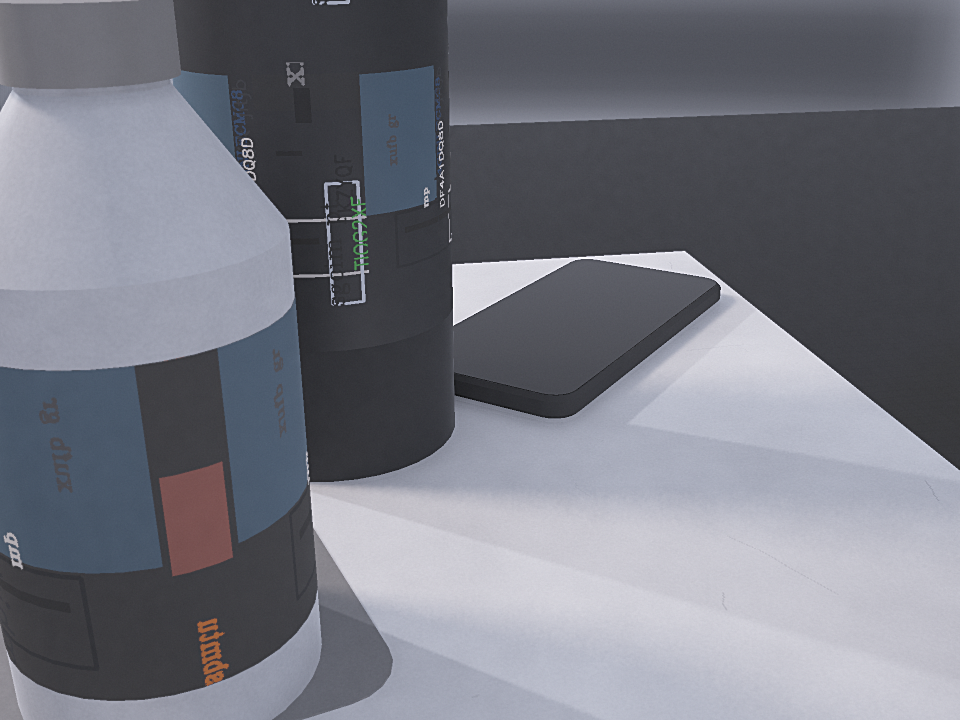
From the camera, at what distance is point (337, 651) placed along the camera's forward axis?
231 millimetres

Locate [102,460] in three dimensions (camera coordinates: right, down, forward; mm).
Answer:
(-63, 17, 175)

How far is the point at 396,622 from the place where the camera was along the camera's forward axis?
0.241 meters

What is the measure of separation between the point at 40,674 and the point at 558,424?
0.180 m

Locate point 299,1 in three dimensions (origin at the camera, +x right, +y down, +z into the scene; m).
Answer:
(-0.043, -0.086, 0.253)

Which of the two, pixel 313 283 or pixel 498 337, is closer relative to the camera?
pixel 313 283

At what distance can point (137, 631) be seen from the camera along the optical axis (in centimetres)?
18.9

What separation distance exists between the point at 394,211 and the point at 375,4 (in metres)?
0.052

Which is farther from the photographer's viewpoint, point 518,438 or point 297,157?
point 518,438

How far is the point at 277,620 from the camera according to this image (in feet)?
0.674

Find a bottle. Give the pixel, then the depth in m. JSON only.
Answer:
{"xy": [143, 390], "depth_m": 0.173}

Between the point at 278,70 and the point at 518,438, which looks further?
the point at 518,438

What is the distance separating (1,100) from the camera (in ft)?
13.029

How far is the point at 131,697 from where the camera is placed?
0.636ft

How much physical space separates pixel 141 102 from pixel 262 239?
0.098 ft

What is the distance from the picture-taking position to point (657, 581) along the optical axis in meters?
0.255

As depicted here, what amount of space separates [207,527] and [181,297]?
0.043 meters

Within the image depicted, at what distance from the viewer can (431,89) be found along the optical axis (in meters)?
0.280
